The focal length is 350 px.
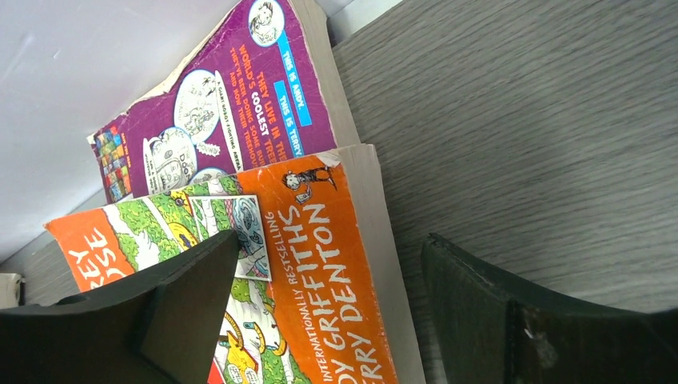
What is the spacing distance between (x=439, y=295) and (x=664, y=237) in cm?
7.7

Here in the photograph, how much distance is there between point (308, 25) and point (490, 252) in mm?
134

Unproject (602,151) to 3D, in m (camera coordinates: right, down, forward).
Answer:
(0.097, -0.016, 0.124)

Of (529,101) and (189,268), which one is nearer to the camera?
(189,268)

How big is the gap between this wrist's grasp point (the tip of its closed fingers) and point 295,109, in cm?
6.4

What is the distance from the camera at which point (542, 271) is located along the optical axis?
0.437ft

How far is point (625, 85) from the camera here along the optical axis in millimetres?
121

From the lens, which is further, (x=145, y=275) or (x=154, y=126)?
(x=154, y=126)

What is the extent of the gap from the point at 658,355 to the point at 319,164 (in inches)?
3.62

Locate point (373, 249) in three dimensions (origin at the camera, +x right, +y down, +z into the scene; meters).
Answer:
(0.014, 0.019, 0.125)

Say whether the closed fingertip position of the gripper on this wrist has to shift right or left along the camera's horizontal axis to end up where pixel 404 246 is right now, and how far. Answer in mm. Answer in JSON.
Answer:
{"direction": "right", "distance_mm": 36}

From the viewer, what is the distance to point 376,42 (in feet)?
0.566

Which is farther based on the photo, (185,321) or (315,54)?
(315,54)

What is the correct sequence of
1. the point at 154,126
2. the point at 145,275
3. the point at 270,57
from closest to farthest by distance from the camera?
the point at 145,275 → the point at 270,57 → the point at 154,126

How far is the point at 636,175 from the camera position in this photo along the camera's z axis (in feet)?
0.391

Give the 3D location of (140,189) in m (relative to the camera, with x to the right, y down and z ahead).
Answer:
(-0.132, -0.005, 0.234)

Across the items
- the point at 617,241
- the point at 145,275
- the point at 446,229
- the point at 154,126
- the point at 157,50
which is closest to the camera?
the point at 145,275

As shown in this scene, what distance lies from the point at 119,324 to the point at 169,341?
0.076ft

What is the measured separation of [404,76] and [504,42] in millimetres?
44

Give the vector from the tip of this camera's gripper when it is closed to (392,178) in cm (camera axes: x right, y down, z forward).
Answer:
(3.1, -2.6, 1.7)

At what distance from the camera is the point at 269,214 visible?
13.4 centimetres

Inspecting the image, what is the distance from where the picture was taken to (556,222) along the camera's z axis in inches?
5.17

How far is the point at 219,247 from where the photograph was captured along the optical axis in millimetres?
126

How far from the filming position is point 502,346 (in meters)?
0.078

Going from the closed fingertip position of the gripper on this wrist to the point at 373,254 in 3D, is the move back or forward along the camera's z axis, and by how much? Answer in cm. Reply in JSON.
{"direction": "back", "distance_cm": 2.5}

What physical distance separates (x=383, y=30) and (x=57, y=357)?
0.173 metres

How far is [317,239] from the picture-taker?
126 mm
